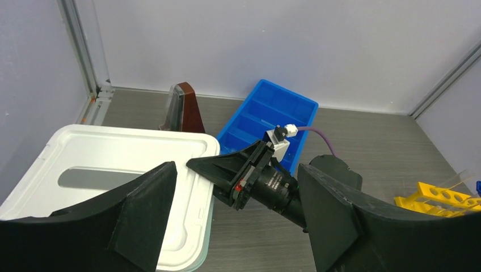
**Question:** Give me the side offset to the white lid, measured from the fingertips. (in m) Tell me briefly.
**Answer:** It comes to 0.211 meters left.

**Question:** What distance along the pointing axis separates the jaws from the white lid (m)? Tell me briefly.
**Answer:** 0.166 meters or so.

